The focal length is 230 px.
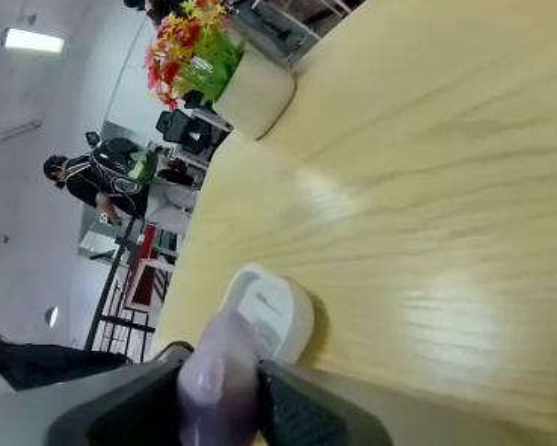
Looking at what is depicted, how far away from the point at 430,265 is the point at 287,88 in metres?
0.264

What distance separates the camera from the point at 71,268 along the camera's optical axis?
3.660 meters

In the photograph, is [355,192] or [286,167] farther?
[286,167]

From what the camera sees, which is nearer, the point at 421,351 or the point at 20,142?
the point at 421,351

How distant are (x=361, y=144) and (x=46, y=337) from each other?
22.558 ft

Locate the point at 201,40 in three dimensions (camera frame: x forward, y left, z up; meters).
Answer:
(0.220, 0.077, 0.216)

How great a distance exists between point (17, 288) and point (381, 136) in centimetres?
624.2

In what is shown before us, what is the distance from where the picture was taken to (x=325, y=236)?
152 millimetres

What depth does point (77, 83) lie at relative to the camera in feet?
8.689

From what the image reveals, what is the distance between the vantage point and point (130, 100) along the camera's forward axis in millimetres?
3177

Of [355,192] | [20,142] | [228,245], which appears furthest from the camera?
[20,142]

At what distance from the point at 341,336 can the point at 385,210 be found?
0.229 ft

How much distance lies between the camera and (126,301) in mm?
1905

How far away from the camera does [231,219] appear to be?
28.7cm

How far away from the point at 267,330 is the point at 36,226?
5.873m

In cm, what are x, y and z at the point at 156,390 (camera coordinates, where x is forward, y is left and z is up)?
(6.2, 4.2, -6.2)

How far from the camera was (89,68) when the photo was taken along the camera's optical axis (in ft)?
8.641

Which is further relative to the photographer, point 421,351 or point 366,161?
point 366,161

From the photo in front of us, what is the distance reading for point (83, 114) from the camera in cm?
291.5

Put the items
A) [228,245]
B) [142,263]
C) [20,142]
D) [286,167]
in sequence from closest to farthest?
[286,167] < [228,245] < [142,263] < [20,142]

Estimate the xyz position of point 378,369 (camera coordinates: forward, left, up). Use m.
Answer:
(0.090, -0.048, -0.063)

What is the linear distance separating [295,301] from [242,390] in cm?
5.6

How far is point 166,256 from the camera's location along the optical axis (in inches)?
122.02
